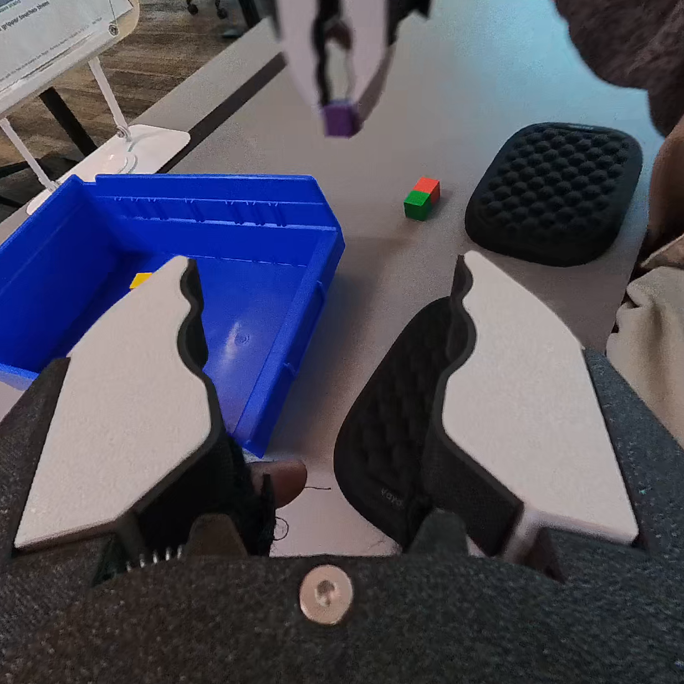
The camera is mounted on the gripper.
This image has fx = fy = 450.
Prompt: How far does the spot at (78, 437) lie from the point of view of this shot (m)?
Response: The camera is 0.074 m from the spot at (78, 437).

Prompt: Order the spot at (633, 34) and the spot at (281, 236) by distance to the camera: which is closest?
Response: The spot at (633, 34) is in front.

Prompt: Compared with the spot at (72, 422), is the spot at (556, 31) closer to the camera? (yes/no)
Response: No.

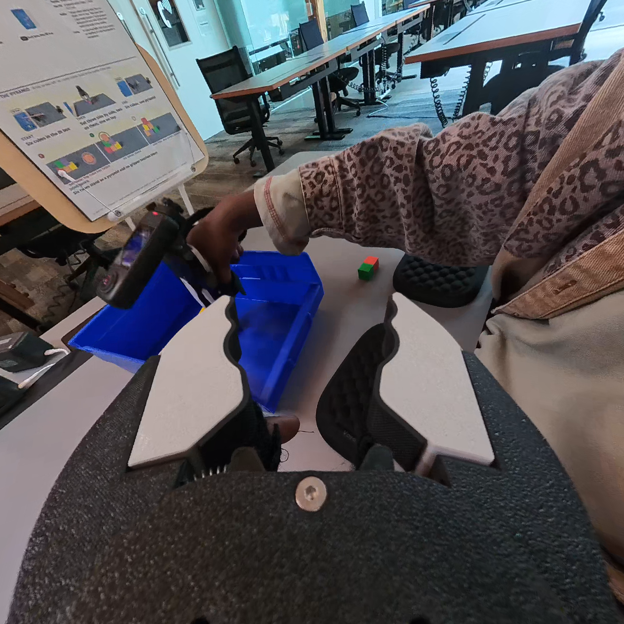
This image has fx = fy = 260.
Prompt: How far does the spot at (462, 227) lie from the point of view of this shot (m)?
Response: The camera is 0.311 m from the spot at (462, 227).

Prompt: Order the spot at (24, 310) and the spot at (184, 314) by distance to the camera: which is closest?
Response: The spot at (184, 314) is in front.

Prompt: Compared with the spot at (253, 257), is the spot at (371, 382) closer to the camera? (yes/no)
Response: Yes.

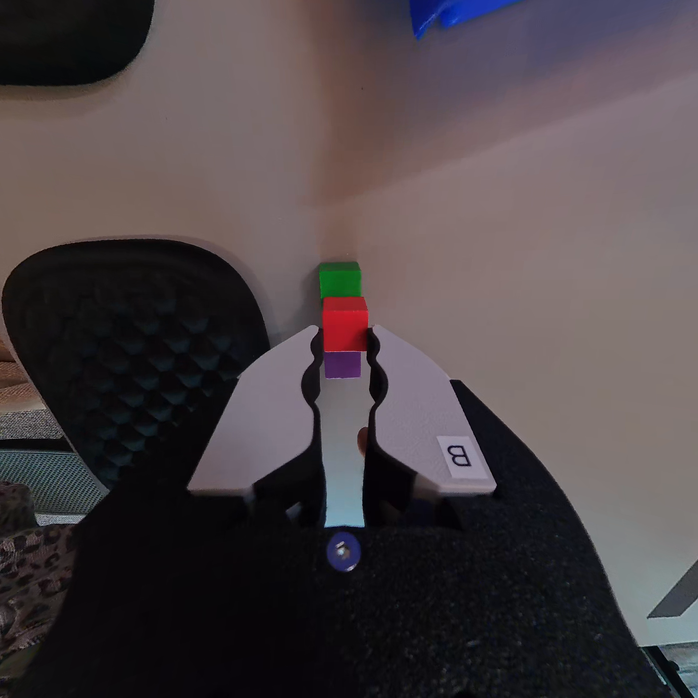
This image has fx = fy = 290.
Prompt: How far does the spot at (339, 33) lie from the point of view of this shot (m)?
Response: The camera is 0.116 m from the spot at (339, 33).

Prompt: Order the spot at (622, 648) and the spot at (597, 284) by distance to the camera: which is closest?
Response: The spot at (622, 648) is in front.

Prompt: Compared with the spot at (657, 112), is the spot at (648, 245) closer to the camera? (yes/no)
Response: No.

